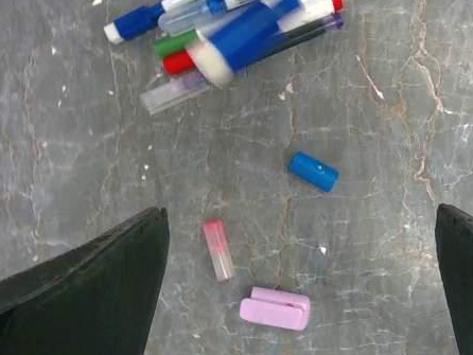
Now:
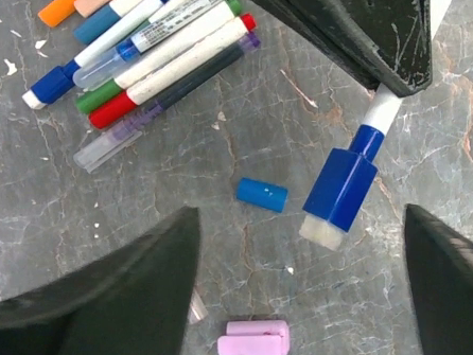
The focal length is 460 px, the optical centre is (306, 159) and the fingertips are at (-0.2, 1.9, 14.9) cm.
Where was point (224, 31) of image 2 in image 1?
[311, 6]
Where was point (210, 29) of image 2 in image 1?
[299, 1]
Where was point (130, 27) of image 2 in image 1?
out of view
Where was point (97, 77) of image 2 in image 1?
[180, 25]
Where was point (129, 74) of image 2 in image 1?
[212, 28]
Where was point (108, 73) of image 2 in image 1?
[192, 23]
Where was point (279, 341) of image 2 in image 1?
[300, 315]
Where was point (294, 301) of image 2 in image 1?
[320, 280]
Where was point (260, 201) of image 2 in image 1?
[310, 177]
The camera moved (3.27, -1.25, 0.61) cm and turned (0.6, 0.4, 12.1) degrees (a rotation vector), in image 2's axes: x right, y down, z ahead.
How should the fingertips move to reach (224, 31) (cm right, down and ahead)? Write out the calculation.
In image 1: (311, 6)
Lens distortion: small
Corrected for the turn = (311, 6) rotated by (-0.6, -0.4, -12.1) degrees = (276, 14)
Shift in x = 276 - 224 = 52 px
Pixels from centre = 276 - 306 = -30 px
Depth = (focal length * move right - pixels from centre * move ahead) / shift = (460 * 3.27 - (-30) * 0.61) / 52 = (1504.2 - (-18.3)) / 52 = 1522.5 / 52 = 29.3 cm
Right of the camera = (x - centre x) * depth / focal length = (224 - 306) * 29.3 / 460 = -5.2 cm
Down from the camera = (y - centre y) * depth / focal length = (31 - 159) * 29.3 / 460 = -8.2 cm
Offset = (right, down, depth) - fingertips = (-5.2, -8.2, 29.3) - (-0.2, 1.9, 14.9) = (-5.0, -10.1, 14.4) cm
Is that point where the fingertips would close? no
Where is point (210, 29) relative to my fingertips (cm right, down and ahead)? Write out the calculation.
In image 1: (299, 1)
Lens distortion: small
Corrected for the turn = (299, 1) rotated by (-0.6, -0.4, -12.1) degrees = (263, 12)
Shift in x = 263 - 210 = 53 px
Pixels from centre = 263 - 306 = -43 px
Depth = (focal length * move right - pixels from centre * move ahead) / shift = (460 * 3.27 - (-43) * 0.61) / 53 = (1504.2 - (-26.23)) / 53 = 1530.43 / 53 = 28.9 cm
Right of the camera = (x - centre x) * depth / focal length = (210 - 306) * 28.9 / 460 = -6.0 cm
Down from the camera = (y - centre y) * depth / focal length = (29 - 159) * 28.9 / 460 = -8.2 cm
Offset = (right, down, depth) - fingertips = (-6.0, -8.2, 28.9) - (-0.2, 1.9, 14.9) = (-5.8, -10.1, 14.0) cm
Is that point where the fingertips would close? no
